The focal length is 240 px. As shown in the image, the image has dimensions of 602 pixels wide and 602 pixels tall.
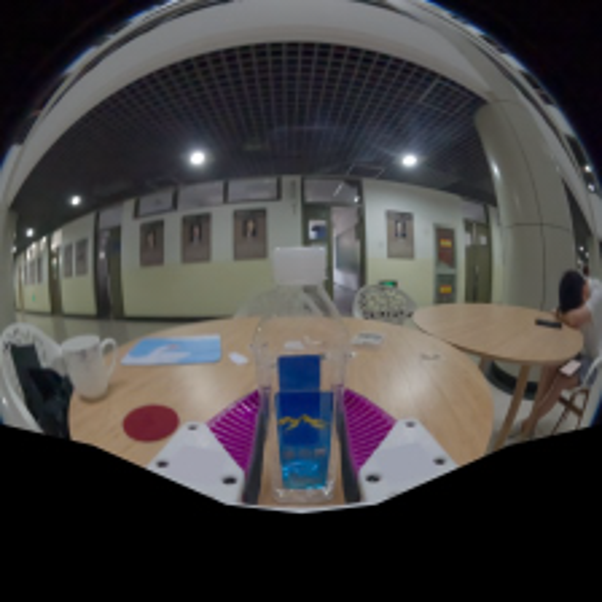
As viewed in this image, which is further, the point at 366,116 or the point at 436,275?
the point at 436,275

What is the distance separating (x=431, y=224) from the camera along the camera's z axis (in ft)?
13.781

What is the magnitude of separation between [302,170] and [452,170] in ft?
8.585

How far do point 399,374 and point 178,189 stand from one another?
486.9 cm

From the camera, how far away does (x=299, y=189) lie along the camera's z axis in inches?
153.44

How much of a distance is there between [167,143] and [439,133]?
3250 mm

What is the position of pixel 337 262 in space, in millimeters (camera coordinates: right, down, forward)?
(671, -711, 4328)

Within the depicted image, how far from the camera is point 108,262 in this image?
12.982 feet

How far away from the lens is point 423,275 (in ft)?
14.333

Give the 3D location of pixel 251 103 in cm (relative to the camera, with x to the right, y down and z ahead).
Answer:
(-46.3, -181.8, 154.8)

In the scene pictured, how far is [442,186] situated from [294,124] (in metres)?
3.409

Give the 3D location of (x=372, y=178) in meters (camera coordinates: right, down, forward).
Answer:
(1.338, -2.292, 3.883)

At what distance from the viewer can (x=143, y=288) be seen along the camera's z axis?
13.438 ft

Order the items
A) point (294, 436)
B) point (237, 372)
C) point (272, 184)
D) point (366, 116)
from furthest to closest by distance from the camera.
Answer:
point (272, 184), point (366, 116), point (237, 372), point (294, 436)

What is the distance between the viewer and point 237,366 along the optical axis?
0.460 meters

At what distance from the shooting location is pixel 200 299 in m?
4.167

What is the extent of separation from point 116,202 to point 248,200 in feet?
10.091

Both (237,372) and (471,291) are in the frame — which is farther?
(471,291)

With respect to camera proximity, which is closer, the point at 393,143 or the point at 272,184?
the point at 393,143

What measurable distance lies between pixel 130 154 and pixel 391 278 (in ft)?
15.904

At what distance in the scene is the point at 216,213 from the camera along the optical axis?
154.00 inches

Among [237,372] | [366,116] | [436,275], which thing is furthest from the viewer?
[436,275]

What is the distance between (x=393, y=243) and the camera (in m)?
4.233
